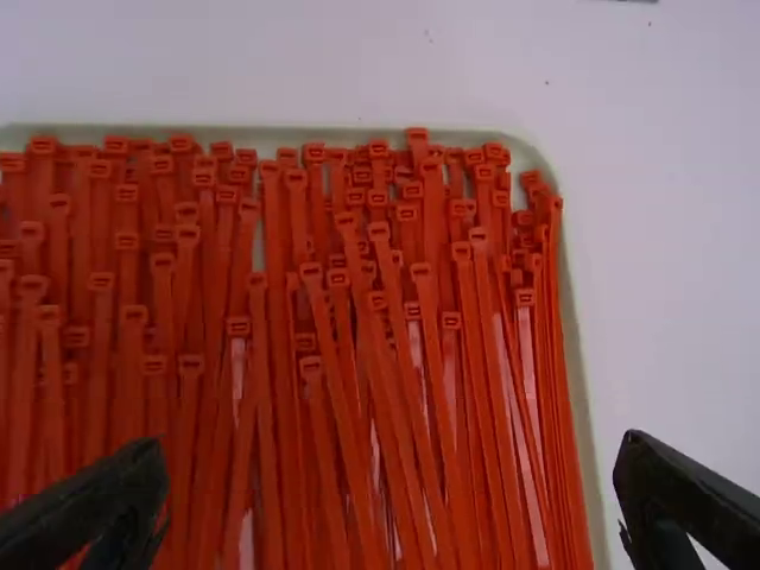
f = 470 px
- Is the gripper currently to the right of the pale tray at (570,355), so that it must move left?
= Nope.
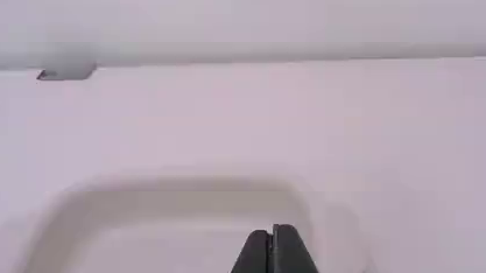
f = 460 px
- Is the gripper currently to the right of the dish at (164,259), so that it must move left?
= Yep.
